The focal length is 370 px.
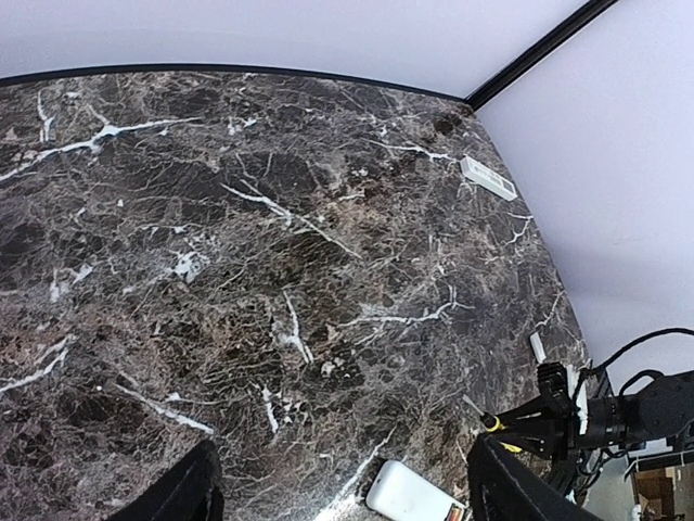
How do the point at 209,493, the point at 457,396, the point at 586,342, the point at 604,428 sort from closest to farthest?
the point at 209,493 → the point at 604,428 → the point at 457,396 → the point at 586,342

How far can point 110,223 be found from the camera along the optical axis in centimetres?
27.9

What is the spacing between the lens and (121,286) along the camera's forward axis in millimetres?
268

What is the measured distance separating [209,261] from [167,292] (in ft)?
0.162

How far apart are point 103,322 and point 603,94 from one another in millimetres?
921

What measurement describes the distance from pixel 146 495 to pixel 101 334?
23.4 centimetres

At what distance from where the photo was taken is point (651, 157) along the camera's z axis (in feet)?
1.808

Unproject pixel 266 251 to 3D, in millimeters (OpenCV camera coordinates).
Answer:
(-69, -10, 354)

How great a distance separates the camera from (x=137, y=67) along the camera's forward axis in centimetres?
34.6

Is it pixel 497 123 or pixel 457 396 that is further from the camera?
pixel 497 123

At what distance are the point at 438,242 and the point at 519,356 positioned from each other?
224 millimetres

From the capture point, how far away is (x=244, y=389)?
29.3cm

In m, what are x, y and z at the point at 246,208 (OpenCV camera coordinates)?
(-0.091, -0.052, 0.360)

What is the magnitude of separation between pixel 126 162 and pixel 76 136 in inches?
2.45

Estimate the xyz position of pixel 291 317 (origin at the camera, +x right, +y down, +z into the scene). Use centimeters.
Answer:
(-4.3, 5.2, 34.2)

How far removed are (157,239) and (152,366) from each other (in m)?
0.110

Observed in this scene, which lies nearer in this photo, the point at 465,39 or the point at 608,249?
the point at 465,39

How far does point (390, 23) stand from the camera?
1.581 feet

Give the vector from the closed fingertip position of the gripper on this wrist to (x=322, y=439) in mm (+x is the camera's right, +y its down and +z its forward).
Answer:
(-16, 106, 218)

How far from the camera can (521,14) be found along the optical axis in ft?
1.785

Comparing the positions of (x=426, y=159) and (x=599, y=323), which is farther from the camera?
(x=599, y=323)

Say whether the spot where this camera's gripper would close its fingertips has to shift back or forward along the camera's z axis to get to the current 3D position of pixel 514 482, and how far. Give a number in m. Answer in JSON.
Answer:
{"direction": "back", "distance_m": 0.028}

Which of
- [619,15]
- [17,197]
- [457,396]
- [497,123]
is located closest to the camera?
[17,197]

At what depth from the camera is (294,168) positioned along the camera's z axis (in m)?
0.413

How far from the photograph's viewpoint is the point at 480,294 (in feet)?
1.690

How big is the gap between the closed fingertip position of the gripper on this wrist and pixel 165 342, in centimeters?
22.8

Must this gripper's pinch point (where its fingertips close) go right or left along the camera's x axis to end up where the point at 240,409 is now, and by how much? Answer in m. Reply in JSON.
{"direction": "left", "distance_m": 0.083}
